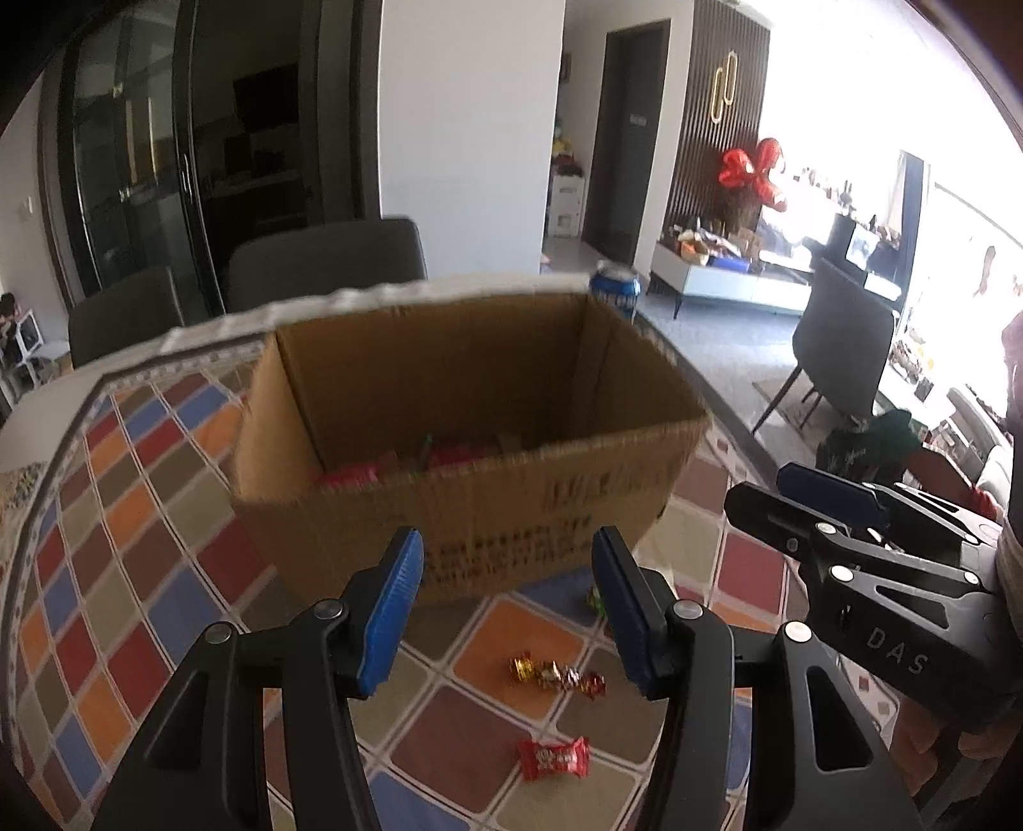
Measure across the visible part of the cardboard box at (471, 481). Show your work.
True size ~ 19.3 cm
Edge pixels: (452, 301), (483, 592)
Size in pixels = sqrt((483 - 452)**2 + (592 - 301)**2) = 293 px
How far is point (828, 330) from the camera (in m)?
0.95
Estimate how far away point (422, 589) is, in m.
0.22
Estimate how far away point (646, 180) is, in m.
2.37
